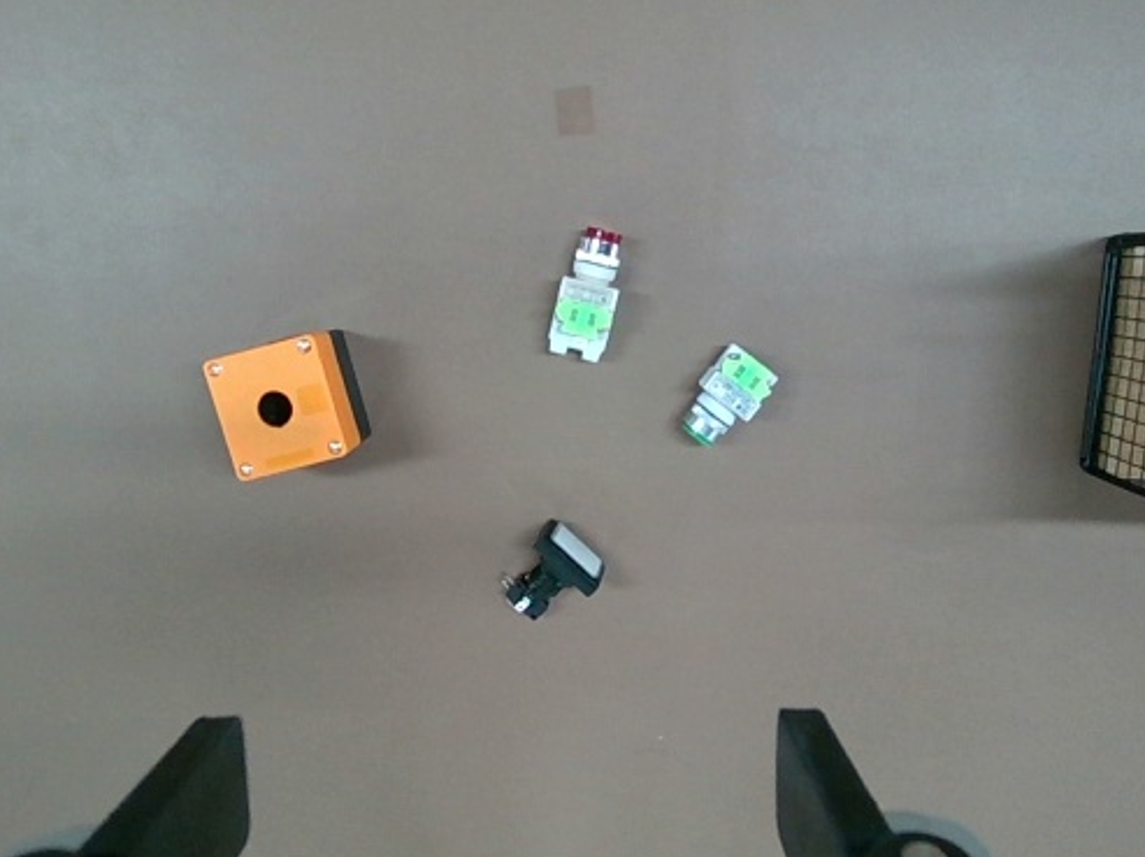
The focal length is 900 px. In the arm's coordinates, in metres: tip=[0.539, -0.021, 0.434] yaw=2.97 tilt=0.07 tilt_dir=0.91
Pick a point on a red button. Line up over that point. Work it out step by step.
Red button: pixel (588, 293)
Spot straight below the gripper: (581, 386)
Error right in the image ≈ 0.007 m
Error up in the image ≈ 0.062 m
Image right, in the arm's axes = (cos(yaw), sin(yaw)) = (cos(2.97), sin(2.97)) = (-0.985, 0.171)
Image up, in the arm's axes = (-sin(yaw), cos(yaw)) = (-0.171, -0.985)
Move = error right × image right + error up × image up = 0.007 × (-0.985, 0.171) + 0.062 × (-0.171, -0.985) = (-0.017, -0.060) m
Target = tip + move = (0.539, -0.021) + (-0.017, -0.060) = (0.522, -0.081) m
Length of the move = √((-0.017)² + (-0.060)²) = 0.062 m
Lined up before moving (within 0.02 m)? 0.062 ≥ 0.02, so no
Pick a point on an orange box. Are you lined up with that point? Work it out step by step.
Orange box: pixel (286, 407)
Spot straight below the gripper: (581, 386)
Error right in the image ≈ -0.180 m
Error up in the image ≈ -0.003 m
Image right, in the arm's axes = (cos(yaw), sin(yaw)) = (cos(2.97), sin(2.97)) = (-0.985, 0.171)
Image up, in the arm's axes = (-sin(yaw), cos(yaw)) = (-0.171, -0.985)
Move = error right × image right + error up × image up = -0.180 × (-0.985, 0.171) + (-0.003) × (-0.171, -0.985) = (0.178, -0.028) m
Target = tip + move = (0.539, -0.021) + (0.178, -0.028) = (0.717, -0.049) m
Length of the move = √(0.178² + (-0.028)²) = 0.180 m
Lined up (within 0.02 m)? 0.180 ≥ 0.02, so no
